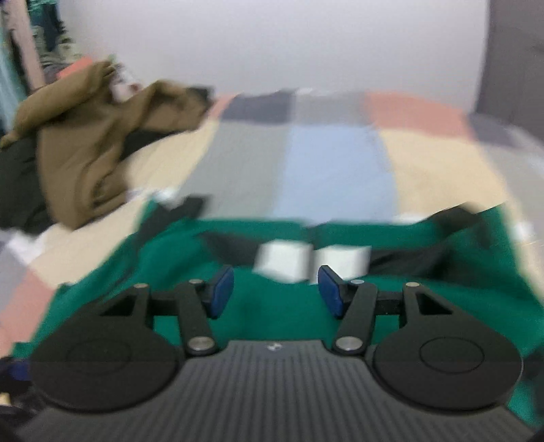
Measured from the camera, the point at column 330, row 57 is 125.3 cm away.
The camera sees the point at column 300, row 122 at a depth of 46.7 cm.
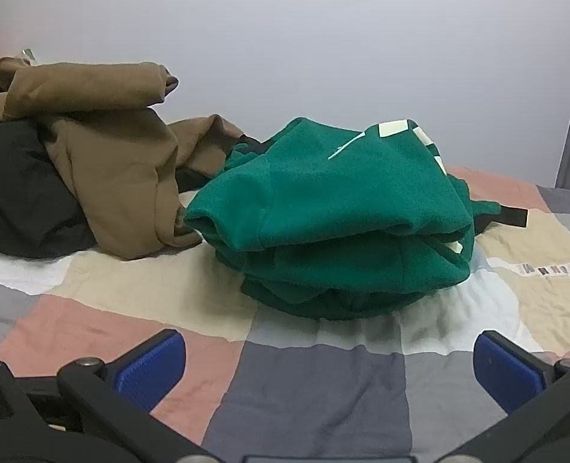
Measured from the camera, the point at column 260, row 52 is 175.5 cm away.
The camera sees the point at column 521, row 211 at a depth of 73.8 cm.
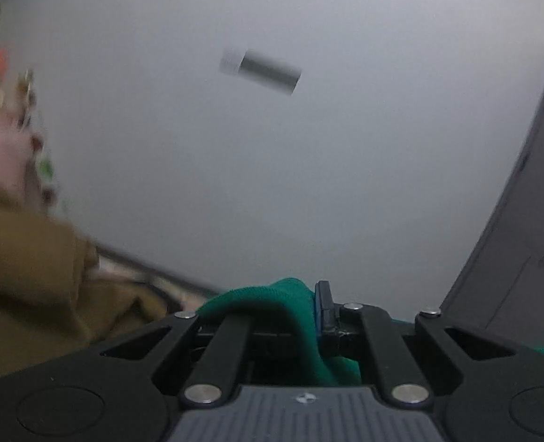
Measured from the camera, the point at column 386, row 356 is 7.4 cm away.
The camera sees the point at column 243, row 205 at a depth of 166.1 cm.
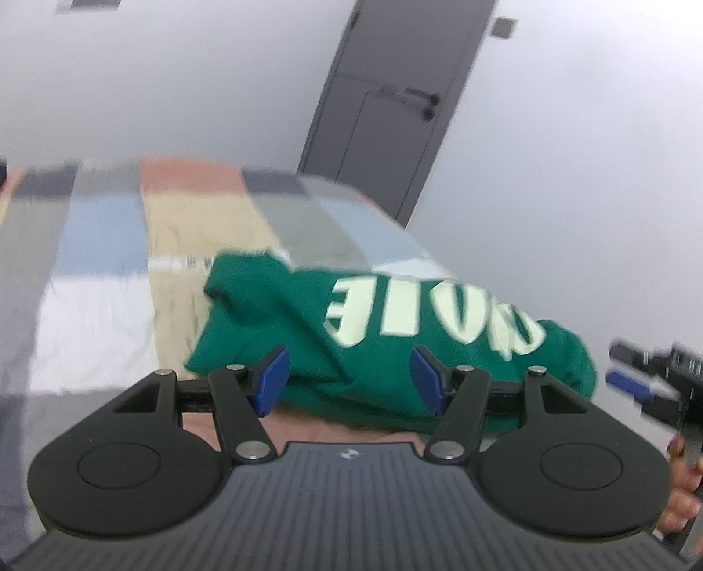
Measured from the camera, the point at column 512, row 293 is 102.1 cm away.
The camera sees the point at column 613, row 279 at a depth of 73.7 cm.
